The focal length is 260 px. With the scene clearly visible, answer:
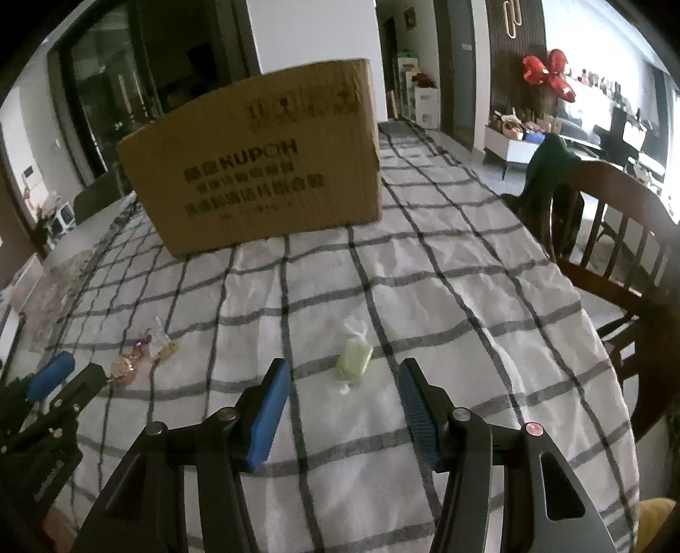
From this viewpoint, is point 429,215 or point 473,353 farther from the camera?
point 429,215

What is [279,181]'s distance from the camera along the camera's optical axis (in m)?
0.199

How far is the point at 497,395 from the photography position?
12.3 cm

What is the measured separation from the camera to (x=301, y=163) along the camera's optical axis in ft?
0.619

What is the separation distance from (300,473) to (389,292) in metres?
0.131

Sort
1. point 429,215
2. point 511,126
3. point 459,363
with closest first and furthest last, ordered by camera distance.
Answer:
point 459,363 < point 429,215 < point 511,126

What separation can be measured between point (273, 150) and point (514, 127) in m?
2.197

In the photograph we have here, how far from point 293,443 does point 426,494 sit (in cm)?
7.5

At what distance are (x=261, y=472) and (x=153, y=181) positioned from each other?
0.247 meters

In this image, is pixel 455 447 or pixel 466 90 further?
pixel 466 90

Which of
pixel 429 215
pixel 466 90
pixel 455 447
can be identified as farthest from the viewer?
pixel 466 90

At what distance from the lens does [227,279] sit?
8.52 inches

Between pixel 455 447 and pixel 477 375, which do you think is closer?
pixel 455 447

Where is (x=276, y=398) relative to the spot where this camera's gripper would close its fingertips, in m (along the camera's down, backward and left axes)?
(0.004, 0.037, 0.027)

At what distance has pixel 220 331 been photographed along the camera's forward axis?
17.9 cm

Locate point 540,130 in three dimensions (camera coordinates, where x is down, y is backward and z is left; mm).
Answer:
(-1378, -1425, -1668)

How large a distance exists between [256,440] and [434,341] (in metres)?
0.119

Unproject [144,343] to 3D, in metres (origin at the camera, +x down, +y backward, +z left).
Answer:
(0.042, -0.167, 0.165)

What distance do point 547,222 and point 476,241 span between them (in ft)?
0.570

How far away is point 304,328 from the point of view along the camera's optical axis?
0.172 meters

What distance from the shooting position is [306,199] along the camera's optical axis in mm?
215

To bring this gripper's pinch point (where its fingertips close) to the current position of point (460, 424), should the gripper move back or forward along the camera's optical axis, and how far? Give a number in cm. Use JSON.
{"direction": "back", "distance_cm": 6.1}

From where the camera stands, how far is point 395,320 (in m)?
0.168

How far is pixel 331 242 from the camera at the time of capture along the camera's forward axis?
0.749 feet

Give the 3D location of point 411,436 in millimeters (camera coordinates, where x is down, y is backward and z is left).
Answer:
(74, -118, -35)

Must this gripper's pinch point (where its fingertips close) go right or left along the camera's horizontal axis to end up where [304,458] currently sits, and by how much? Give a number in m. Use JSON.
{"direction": "left", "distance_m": 0.022}

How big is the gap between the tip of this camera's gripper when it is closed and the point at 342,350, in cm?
2.7
